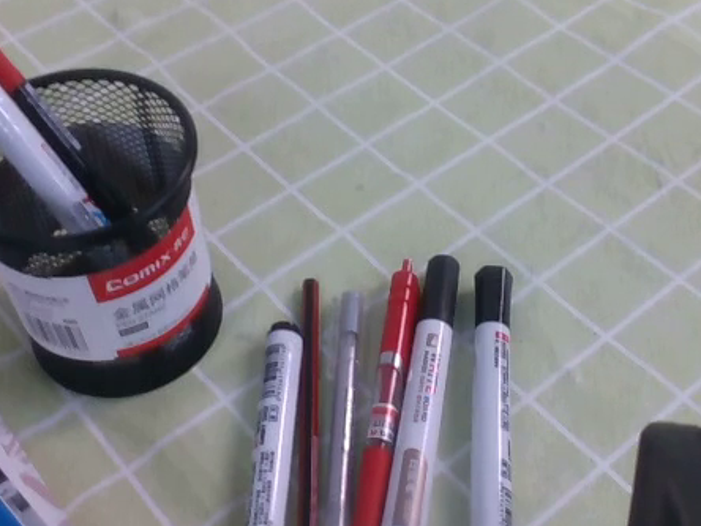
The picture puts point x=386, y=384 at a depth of 14.9 inches.
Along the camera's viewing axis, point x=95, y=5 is 22.4 inches out.
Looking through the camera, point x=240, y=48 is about 21.2 inches away.
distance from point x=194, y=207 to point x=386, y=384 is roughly 4.0 inches
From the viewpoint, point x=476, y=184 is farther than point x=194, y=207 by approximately 3.9 inches.
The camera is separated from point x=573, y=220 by 17.6 inches.
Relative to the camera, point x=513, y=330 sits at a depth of 16.1 inches.
